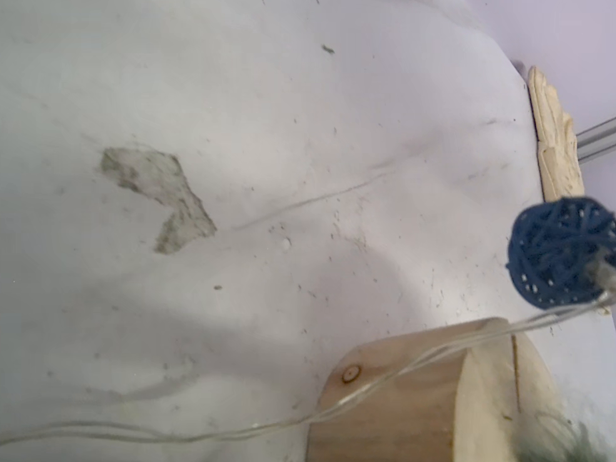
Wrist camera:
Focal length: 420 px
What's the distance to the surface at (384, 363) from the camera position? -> Estimated at 5.1 inches.
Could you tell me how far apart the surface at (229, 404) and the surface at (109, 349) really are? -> Straight line: 1.4 inches.
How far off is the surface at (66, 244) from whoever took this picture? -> Looks like 3.8 inches.
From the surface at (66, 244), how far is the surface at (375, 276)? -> They're about 4.6 inches apart.
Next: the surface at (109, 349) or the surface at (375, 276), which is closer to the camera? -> The surface at (109, 349), I think.
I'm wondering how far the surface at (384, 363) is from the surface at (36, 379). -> Roughly 3.6 inches in a straight line.
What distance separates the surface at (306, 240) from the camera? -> The depth is 6.1 inches.
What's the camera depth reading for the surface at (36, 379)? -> Around 3.3 inches.
